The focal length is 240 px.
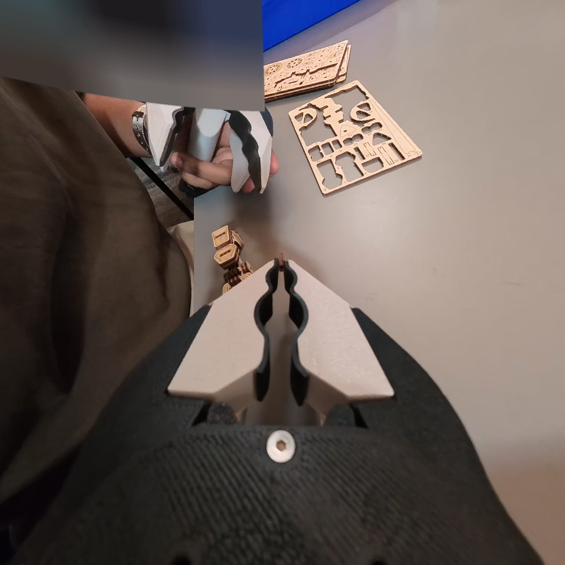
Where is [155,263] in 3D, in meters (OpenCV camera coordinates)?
(-0.127, -0.019, 0.238)

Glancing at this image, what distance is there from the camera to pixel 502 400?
0.12 m

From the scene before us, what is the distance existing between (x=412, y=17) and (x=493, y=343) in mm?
440

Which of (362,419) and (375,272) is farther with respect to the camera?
(375,272)

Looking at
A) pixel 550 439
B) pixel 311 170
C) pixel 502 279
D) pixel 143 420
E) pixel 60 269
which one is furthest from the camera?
pixel 311 170

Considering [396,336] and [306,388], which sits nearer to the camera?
[306,388]

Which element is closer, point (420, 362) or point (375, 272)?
point (420, 362)

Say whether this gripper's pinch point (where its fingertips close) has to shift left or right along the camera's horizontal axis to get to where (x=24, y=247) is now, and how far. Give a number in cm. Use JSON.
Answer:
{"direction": "left", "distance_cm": 16.5}

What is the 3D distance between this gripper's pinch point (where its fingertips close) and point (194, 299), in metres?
0.11

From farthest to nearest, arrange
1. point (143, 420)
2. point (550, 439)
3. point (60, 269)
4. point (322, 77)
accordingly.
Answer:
point (322, 77), point (60, 269), point (550, 439), point (143, 420)

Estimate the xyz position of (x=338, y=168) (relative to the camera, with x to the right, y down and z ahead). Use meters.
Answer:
(0.054, -0.111, 0.230)

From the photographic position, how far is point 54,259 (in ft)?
0.56

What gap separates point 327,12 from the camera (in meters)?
0.41

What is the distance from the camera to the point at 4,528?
0.19 metres

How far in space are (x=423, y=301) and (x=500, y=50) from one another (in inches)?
11.28

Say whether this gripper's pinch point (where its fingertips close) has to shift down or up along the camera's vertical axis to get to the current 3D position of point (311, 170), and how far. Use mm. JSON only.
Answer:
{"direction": "up", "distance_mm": 101}

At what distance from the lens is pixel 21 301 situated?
144mm

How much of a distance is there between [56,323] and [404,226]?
25.9 cm

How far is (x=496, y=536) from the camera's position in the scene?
0.134 feet

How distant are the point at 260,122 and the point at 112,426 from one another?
8.86 inches

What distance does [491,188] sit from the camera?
0.570 ft

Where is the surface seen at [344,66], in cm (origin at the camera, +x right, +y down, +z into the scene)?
(8.0, -28.1, 30.8)

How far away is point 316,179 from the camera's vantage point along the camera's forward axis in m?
0.23

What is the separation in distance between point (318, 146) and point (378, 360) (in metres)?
0.25

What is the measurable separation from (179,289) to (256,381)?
20.6 centimetres

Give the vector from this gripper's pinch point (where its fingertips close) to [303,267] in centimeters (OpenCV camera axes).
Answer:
(1.7, 0.2, 4.2)

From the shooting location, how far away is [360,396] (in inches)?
2.50
